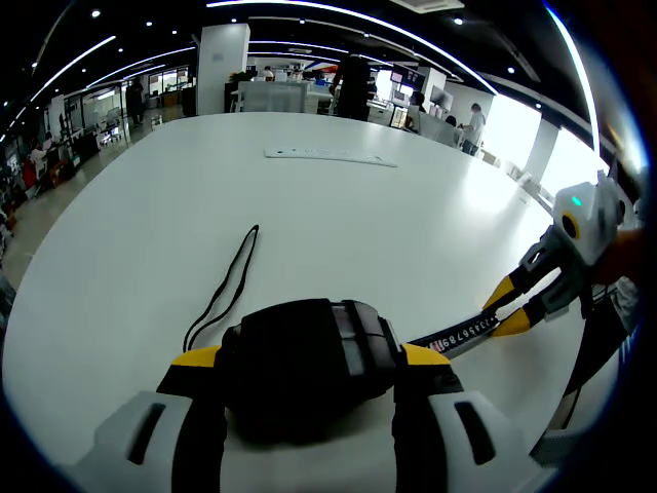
The camera depth at the spot at pixel (292, 258) is 20.5 cm.
The camera depth at the spot at pixel (151, 226) is 20.3 cm.
The camera depth at the spot at pixel (184, 292) is 15.7 cm.
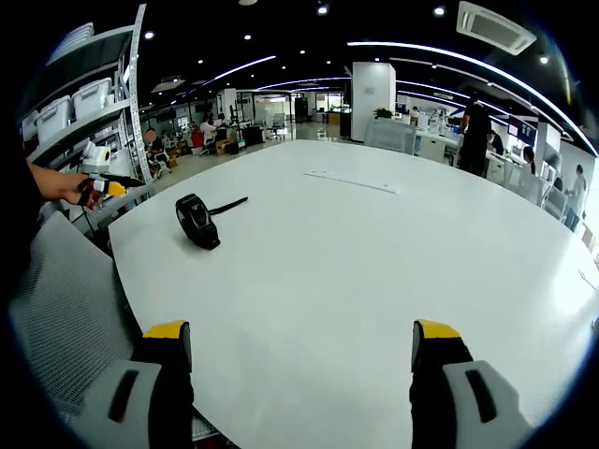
The camera depth at the spot at pixel (354, 153) is 84.2 cm.
The camera depth at the spot at pixel (473, 243) is 29.7 cm.
The camera depth at the spot at pixel (428, 317) is 19.4 cm.
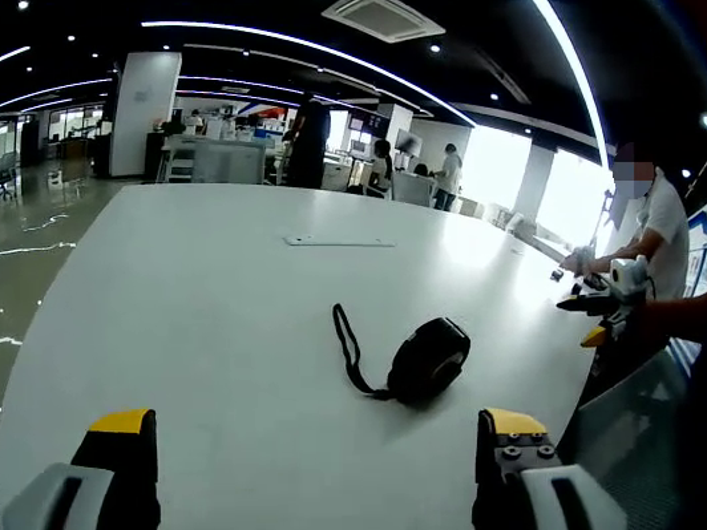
The camera depth at the spot at pixel (471, 419) is 26.1 cm.
The camera depth at the spot at pixel (441, 376) is 26.5 cm.
The camera depth at the spot at pixel (323, 90) is 650.9 cm.
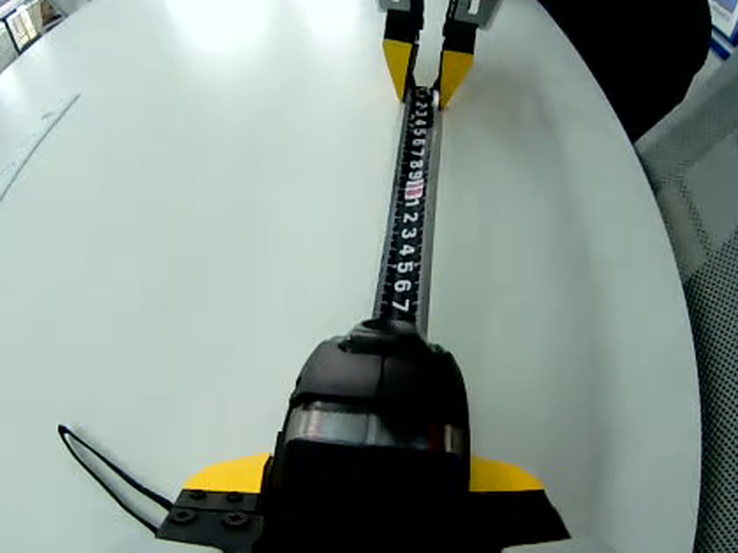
The camera depth at the spot at pixel (187, 280) is 17.9 cm.
The camera depth at the spot at pixel (564, 199) is 21.1 cm.
The camera depth at the spot at pixel (590, 113) is 26.8 cm.
